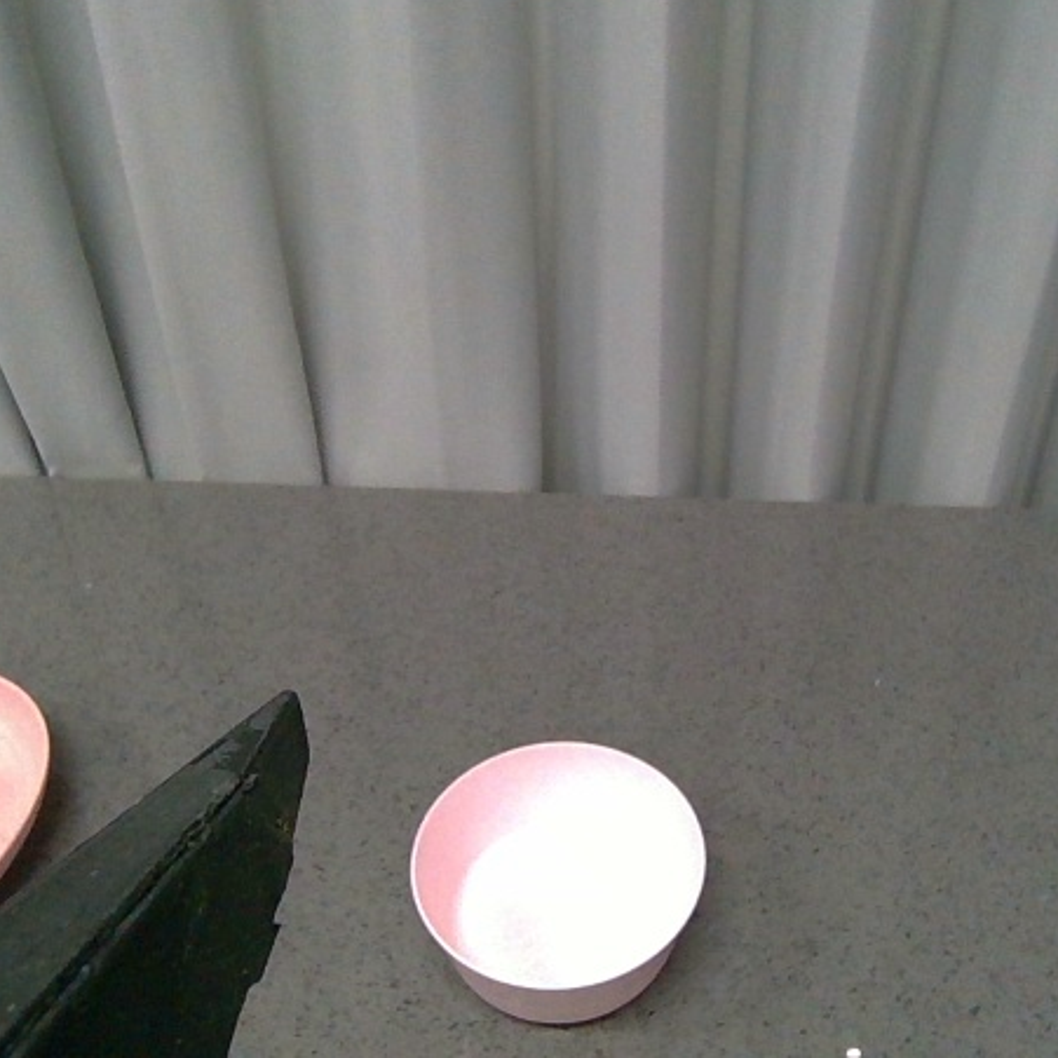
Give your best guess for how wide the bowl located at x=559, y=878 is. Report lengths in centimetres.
12.4 centimetres
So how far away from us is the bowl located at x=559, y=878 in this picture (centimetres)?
42.5 centimetres
